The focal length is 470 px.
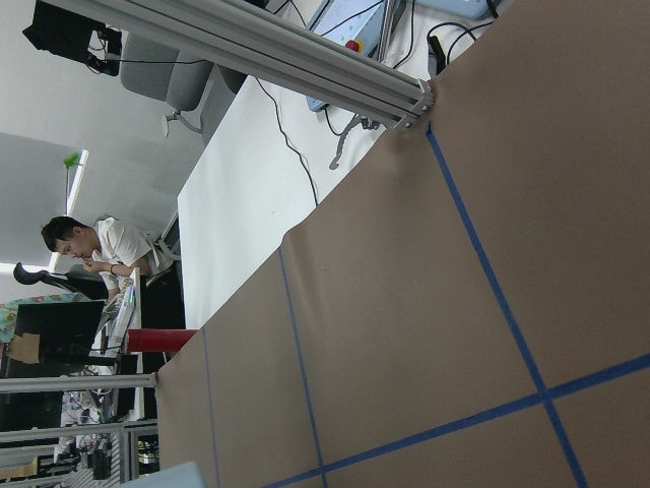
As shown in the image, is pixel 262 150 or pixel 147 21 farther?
pixel 262 150

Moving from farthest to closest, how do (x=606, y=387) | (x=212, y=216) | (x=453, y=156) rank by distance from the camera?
(x=212, y=216)
(x=453, y=156)
(x=606, y=387)

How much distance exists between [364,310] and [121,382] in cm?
97.1

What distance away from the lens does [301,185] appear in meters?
1.070

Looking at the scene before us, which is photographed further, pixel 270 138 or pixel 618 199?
pixel 270 138

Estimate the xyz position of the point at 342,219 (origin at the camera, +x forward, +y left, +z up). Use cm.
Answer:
(74.7, -2.6, 3.7)

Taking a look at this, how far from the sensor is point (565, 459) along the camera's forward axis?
16.84 inches

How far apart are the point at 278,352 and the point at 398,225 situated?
367mm

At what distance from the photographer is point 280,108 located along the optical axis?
1.195 metres

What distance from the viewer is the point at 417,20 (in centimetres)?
80.2

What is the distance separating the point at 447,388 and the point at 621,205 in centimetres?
26.9

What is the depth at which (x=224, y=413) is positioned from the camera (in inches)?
40.11

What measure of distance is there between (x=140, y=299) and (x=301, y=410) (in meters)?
1.625

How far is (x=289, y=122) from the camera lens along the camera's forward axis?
45.30 inches

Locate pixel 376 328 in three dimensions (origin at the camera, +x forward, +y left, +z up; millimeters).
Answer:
(656, -70, -121)

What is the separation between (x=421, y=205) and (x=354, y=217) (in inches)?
5.47

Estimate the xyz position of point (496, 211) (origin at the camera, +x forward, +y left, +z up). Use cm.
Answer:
(51.9, -18.8, 3.4)

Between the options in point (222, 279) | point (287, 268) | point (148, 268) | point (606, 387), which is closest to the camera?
point (606, 387)

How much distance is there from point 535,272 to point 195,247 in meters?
1.284

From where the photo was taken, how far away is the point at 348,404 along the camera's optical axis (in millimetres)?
685

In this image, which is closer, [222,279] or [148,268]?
[222,279]

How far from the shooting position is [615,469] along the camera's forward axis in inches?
15.47

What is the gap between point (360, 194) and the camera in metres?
0.720
